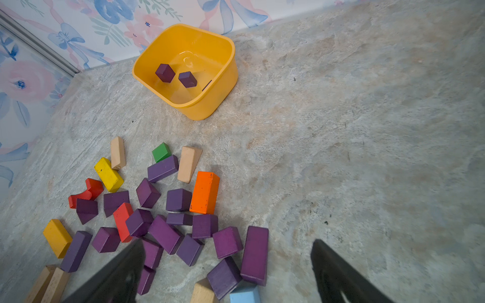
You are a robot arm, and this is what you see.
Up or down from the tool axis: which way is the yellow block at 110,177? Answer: Down
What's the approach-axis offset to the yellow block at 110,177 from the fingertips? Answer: 25.3 cm
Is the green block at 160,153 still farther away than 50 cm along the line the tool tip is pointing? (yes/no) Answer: No
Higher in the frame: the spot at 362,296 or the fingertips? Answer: The fingertips
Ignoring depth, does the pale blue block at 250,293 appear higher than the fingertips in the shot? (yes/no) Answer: No
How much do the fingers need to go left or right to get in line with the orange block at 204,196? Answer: Left: 4.6 cm
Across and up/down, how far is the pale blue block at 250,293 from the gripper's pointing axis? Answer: Right: 2.2 cm, down: 15.2 cm
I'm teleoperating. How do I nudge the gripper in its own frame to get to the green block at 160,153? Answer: Left: 15.2 cm, down: 7.6 cm, forward: 25.7 cm
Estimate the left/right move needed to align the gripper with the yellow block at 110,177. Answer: Left: 27.5 cm
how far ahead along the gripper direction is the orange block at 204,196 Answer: 15.4 cm
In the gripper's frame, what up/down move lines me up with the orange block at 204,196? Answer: Down: 9.6 cm
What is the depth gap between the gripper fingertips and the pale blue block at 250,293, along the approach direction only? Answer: 5.3 cm
